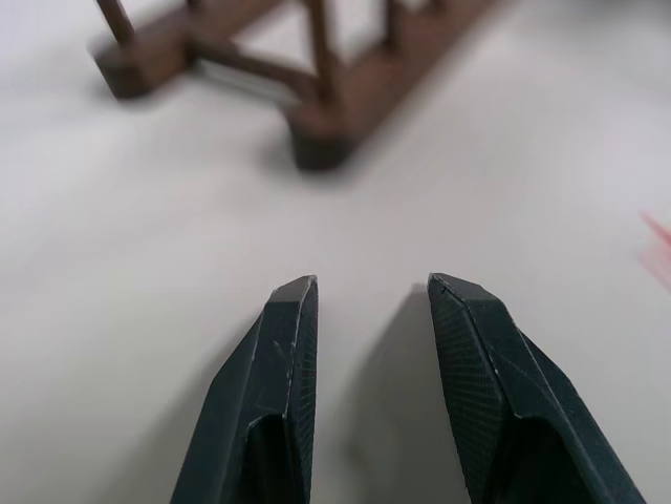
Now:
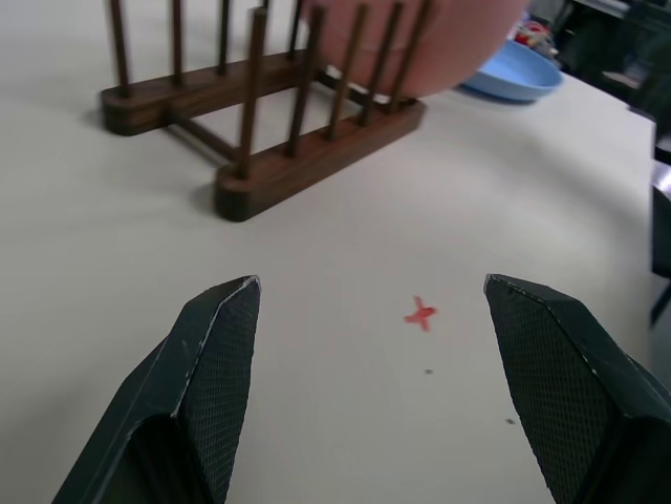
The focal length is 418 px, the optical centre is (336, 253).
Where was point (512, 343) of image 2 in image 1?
on the gripper
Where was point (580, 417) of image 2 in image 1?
on the gripper
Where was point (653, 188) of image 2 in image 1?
out of view
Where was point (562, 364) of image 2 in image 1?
on the gripper
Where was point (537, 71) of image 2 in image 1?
out of view
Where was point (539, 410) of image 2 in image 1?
on the gripper
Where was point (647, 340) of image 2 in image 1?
out of view
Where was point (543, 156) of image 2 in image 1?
out of view
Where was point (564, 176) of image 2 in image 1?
out of view
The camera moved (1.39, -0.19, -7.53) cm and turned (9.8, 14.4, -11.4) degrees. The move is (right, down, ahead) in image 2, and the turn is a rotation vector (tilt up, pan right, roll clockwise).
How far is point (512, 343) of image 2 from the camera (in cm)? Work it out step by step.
In image 1: it moves with the camera, so can't triangulate
Estimated depth ≈ 9.1 cm
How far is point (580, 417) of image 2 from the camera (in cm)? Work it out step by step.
In image 1: it moves with the camera, so can't triangulate
Estimated depth ≈ 6.5 cm
